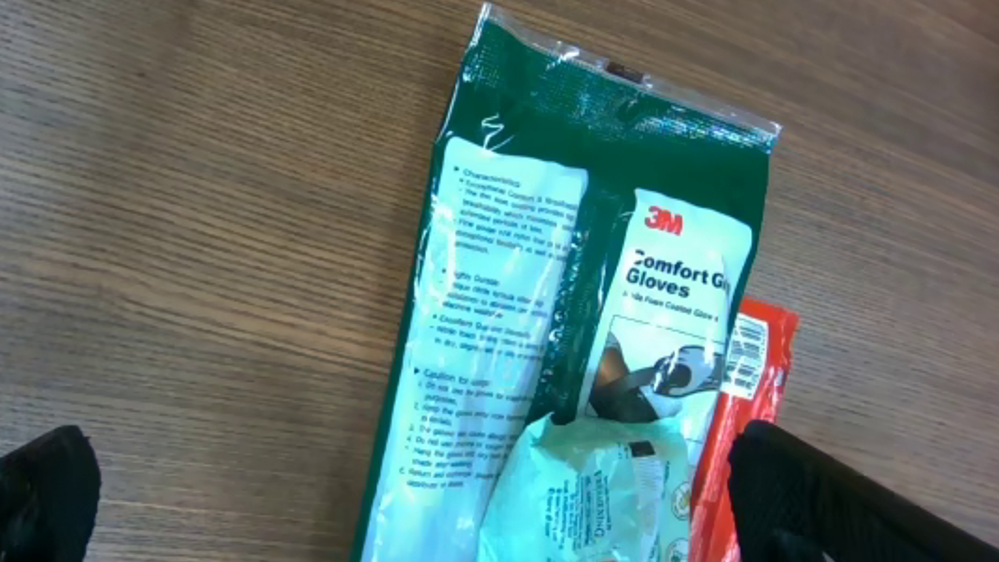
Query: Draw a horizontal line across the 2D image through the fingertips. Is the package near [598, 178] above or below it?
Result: Above.
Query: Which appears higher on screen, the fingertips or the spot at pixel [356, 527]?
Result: The fingertips.
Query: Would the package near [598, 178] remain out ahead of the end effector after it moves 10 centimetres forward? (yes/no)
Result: Yes.
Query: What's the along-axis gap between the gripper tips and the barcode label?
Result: 12.8 centimetres.
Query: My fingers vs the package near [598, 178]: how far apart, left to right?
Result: Right: 6.3 centimetres.
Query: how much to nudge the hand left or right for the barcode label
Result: Right: 13.1 centimetres.
